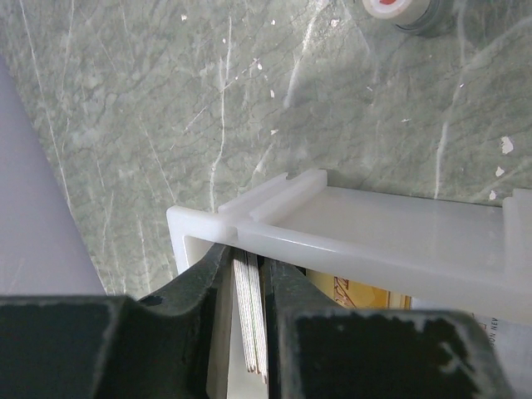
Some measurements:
Where is the credit cards located at column 249, row 325 relative to the white tray located at column 374, row 232 in the image, left or right? Format: JSON -> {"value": "left"}
Answer up or down. In the frame, which way is the credit cards located at column 249, row 325 from the white tray located at column 374, row 232? Format: JSON -> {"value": "down"}
